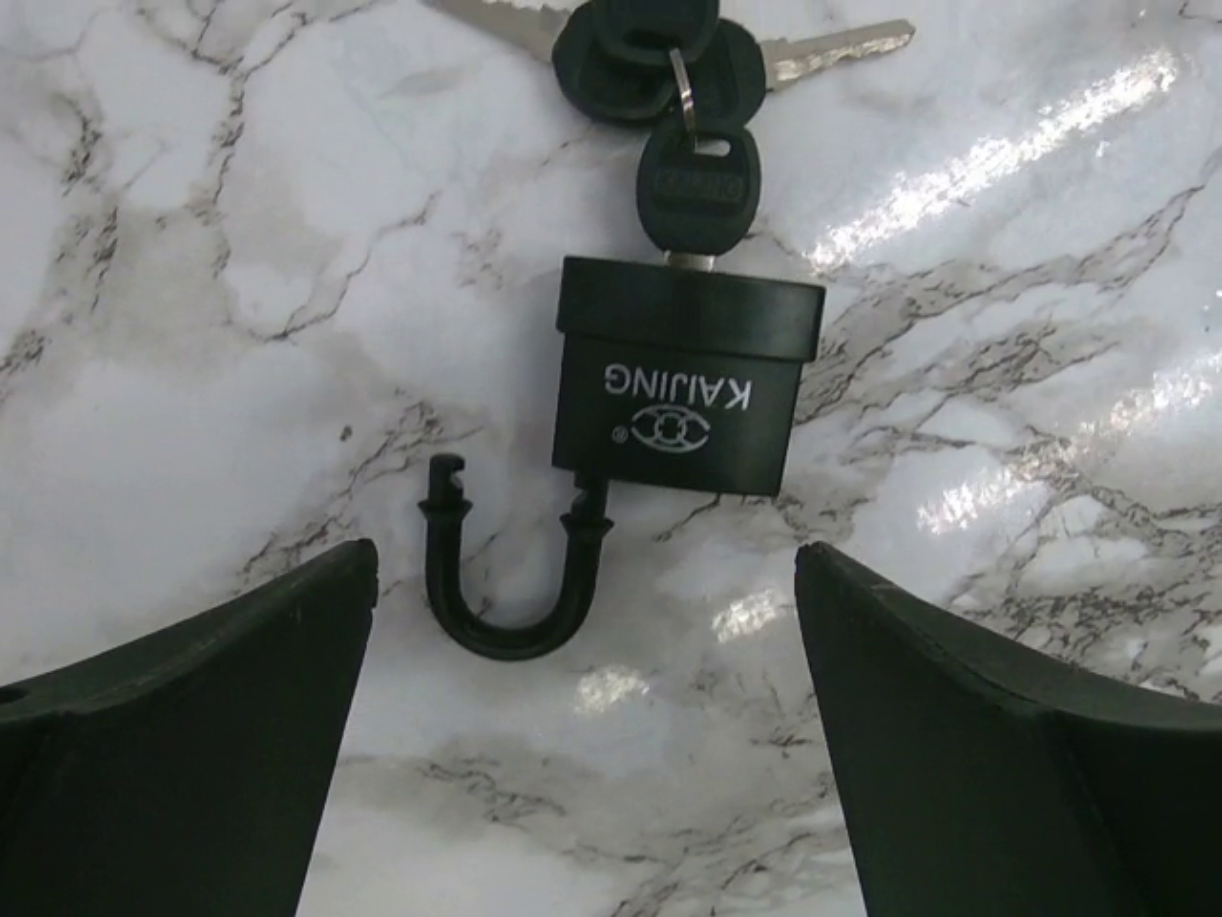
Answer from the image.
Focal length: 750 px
- Check whether the padlock measures more than 3 cm from side to side.
A. Yes
B. No
- A
- Say the depth of the small metal key at (579, 56).
A. 16 cm
B. 5 cm
C. 9 cm
D. 3 cm
- A
